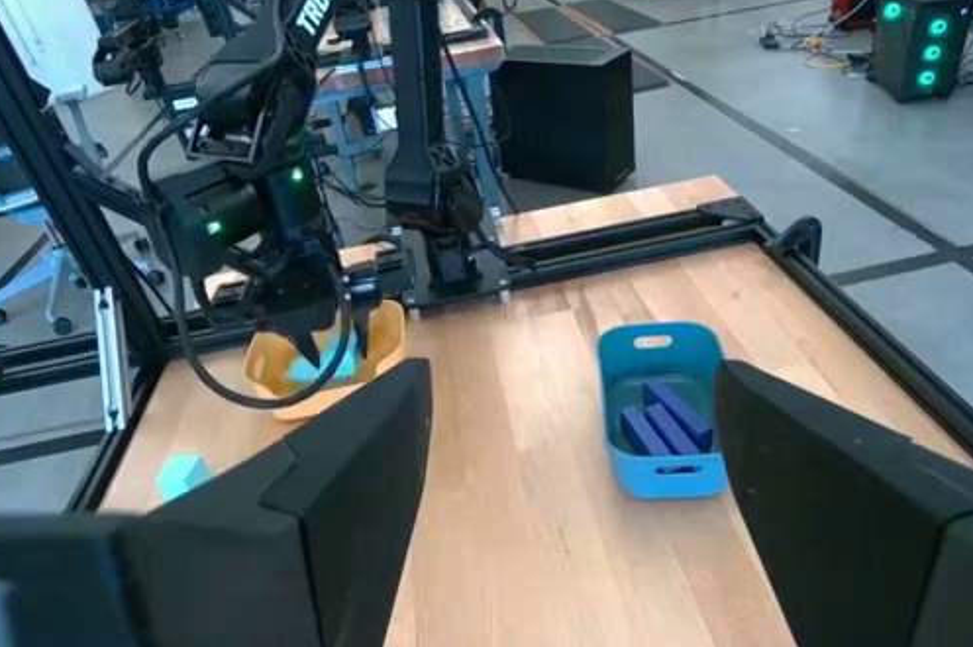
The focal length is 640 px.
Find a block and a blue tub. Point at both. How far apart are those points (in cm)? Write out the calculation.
Block: pixel (175, 471), depth ≈ 54.5 cm
Blue tub: pixel (654, 351), depth ≈ 58.0 cm
Offset in the image plane ≈ 43.2 cm
Depth offset = 58.0 - 54.5 = 3.5 cm
Straight-line distance = √(offset in the image plane² + depth offset²) = √(43.2² + 3.5²) = 43.3 cm
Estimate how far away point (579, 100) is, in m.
2.541
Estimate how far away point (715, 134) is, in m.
3.178
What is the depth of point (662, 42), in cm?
471.7
